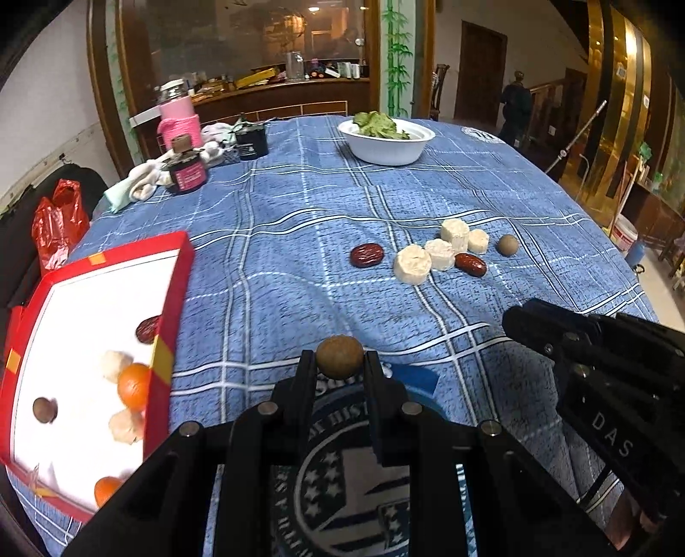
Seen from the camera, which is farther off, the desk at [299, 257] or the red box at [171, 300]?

desk

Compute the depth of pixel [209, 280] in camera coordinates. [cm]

21.1

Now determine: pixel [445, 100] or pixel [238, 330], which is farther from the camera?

pixel [445, 100]

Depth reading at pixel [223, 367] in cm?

15.4

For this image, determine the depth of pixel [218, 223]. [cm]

26.7

